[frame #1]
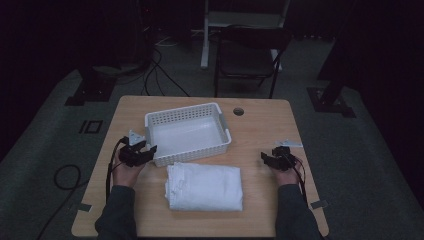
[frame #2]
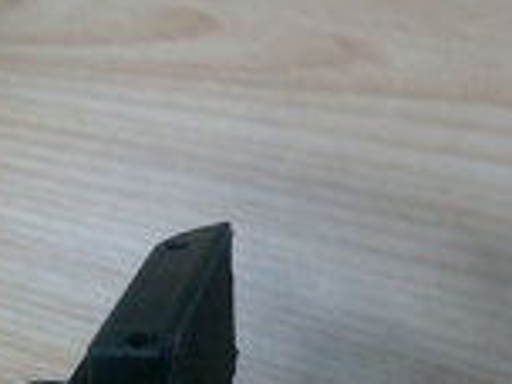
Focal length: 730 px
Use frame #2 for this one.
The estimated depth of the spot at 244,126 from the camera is 15.7cm.
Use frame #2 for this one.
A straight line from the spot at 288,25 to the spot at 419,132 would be 4.3cm long.
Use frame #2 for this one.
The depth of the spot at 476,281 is 12.8cm.
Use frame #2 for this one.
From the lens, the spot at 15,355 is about 13.5cm away.
